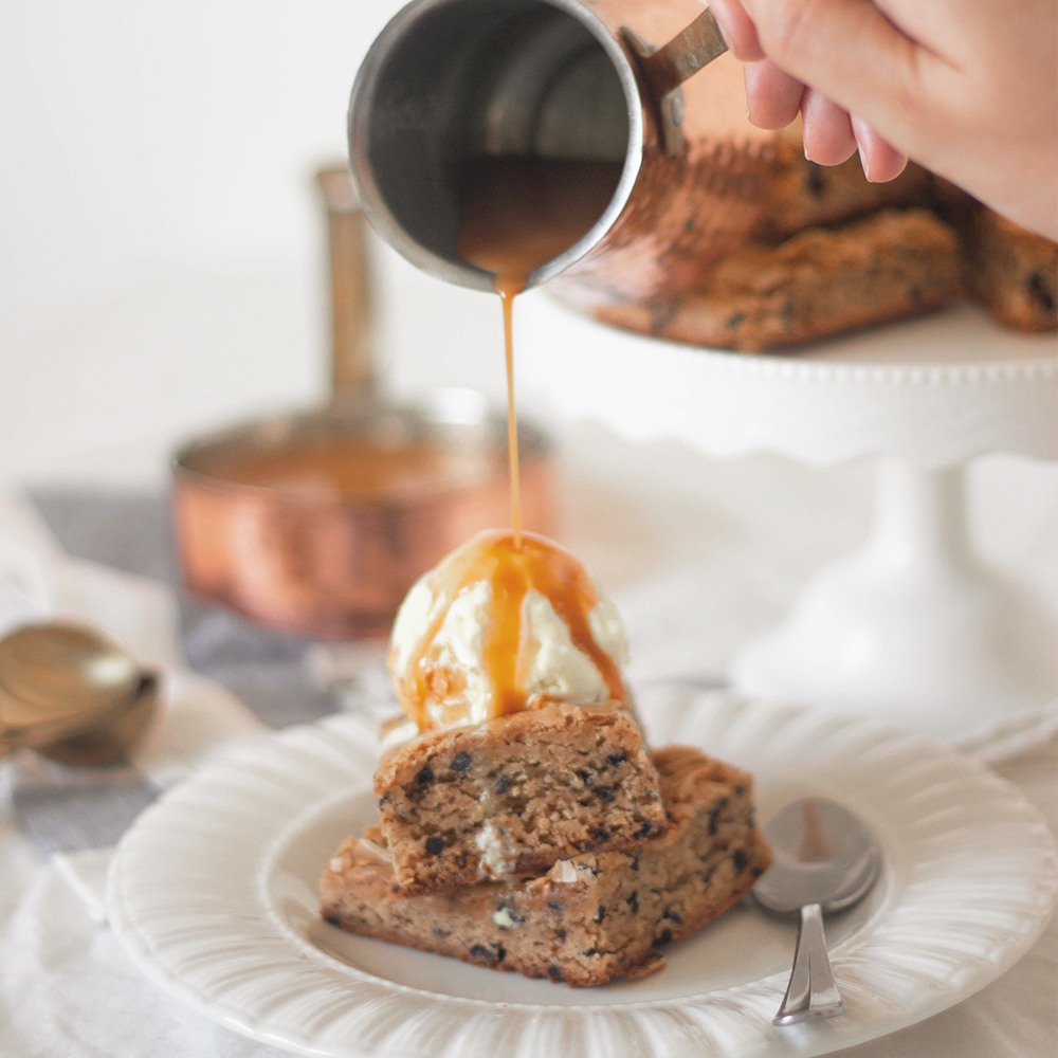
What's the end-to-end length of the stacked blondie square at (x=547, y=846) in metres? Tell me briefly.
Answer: Probably 0.097 meters.
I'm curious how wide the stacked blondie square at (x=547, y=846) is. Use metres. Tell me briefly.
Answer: Probably around 0.063 meters.
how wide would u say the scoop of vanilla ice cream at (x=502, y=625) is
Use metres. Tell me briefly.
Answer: Best guess: 0.054 meters.
